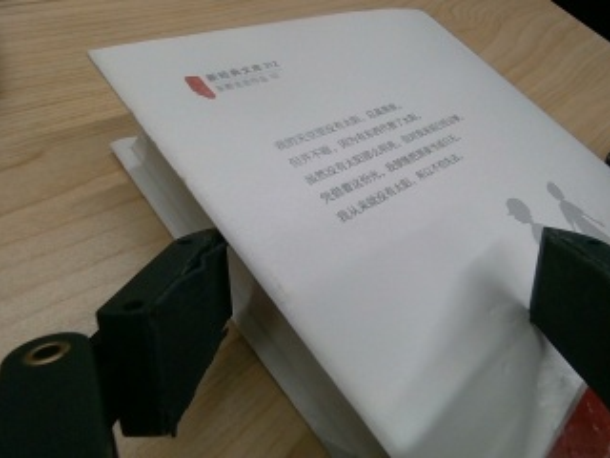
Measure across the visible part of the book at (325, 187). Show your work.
Actual size ≈ 13.2 cm
Endpoints: (153, 40), (577, 401)
Size in the image = √((577 - 153)² + (401 - 40)²) = 557 px
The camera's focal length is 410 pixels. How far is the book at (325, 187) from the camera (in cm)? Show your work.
Distance = focal length · actual size / size in the image = 410 · 13.2 / 557 = 9.7 cm
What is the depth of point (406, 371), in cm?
7.8
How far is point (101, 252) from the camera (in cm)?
11.3
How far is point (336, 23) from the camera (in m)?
0.155
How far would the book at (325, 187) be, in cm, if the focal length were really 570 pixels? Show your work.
Distance = focal length · actual size / size in the image = 570 · 13.2 / 557 = 13.5 cm
